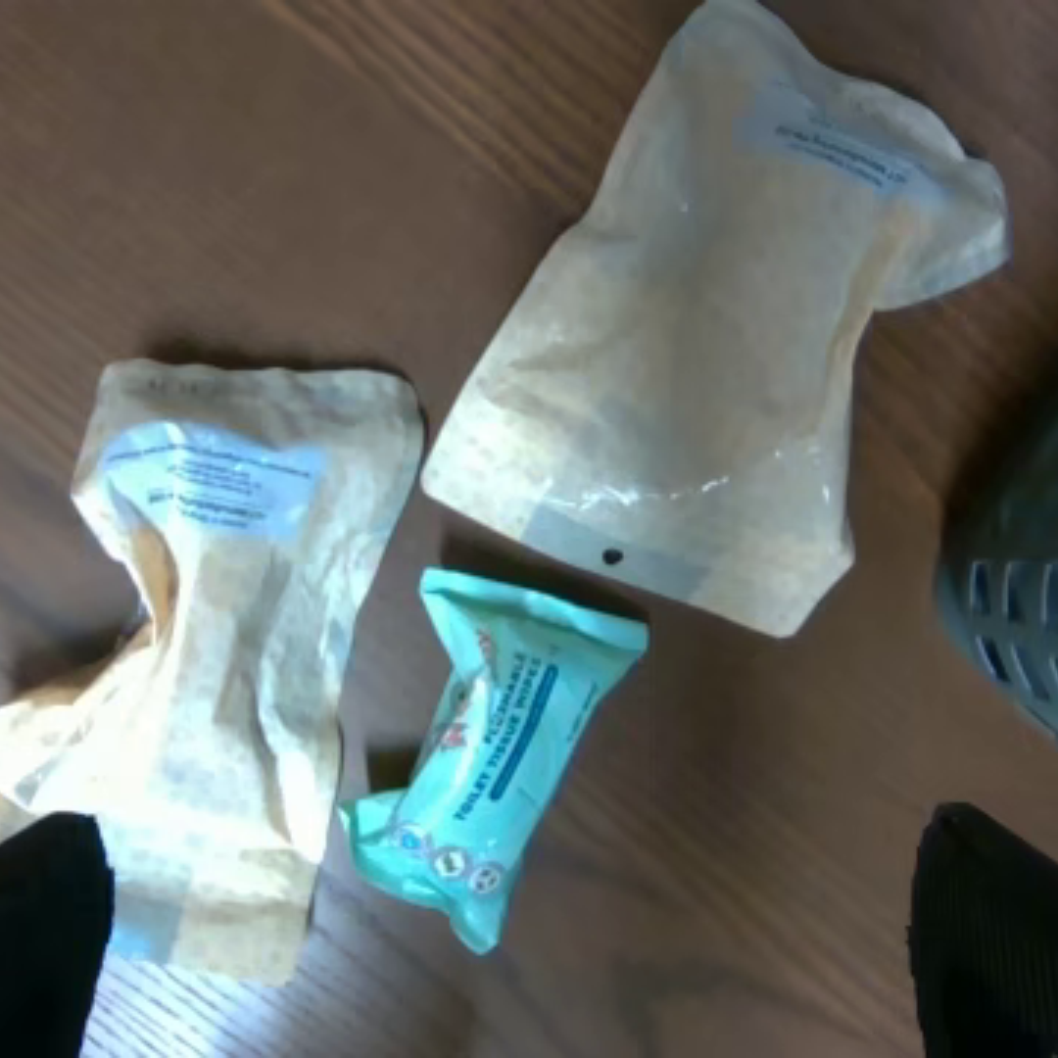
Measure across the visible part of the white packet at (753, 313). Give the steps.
Physical size: about 20.8 cm
Opposite edges: (599, 572), (887, 90)
Apparent size = sqrt((887 - 599)^2 + (572 - 90)^2) = 561 px
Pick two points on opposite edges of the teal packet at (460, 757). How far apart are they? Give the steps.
Physical size: about 12.1 cm
Opposite edges: (391, 895), (543, 593)
Apparent size = sqrt((543 - 391)^2 + (895 - 593)^2) = 338 px
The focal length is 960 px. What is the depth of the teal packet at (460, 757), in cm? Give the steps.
Distance = focal length * physical size / apparent size = 960 * 12.1 / 338 = 34.4 cm
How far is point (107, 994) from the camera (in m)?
0.36
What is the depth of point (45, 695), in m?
0.31
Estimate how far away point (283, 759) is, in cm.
34.8
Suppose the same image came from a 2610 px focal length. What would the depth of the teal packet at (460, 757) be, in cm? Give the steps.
Distance = focal length * physical size / apparent size = 2610 * 12.1 / 338 = 93.4 cm
